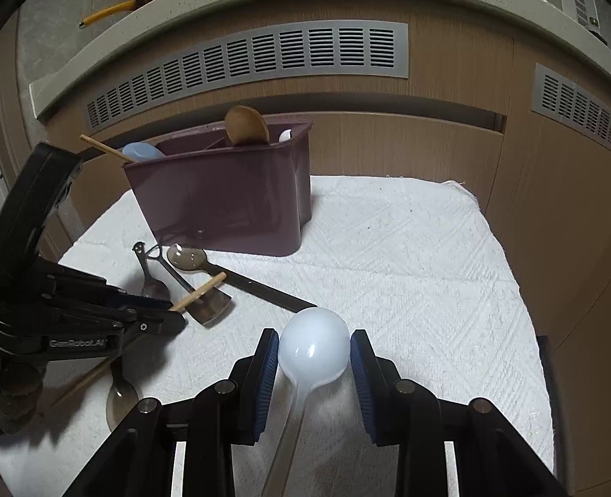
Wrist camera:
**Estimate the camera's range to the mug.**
not in view

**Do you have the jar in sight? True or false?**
false

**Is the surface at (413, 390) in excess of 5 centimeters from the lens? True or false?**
true

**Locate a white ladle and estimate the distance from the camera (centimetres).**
(313, 342), 12.0 centimeters

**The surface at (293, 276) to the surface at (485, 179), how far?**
32.0 centimeters

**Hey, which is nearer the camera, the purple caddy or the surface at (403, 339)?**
the surface at (403, 339)

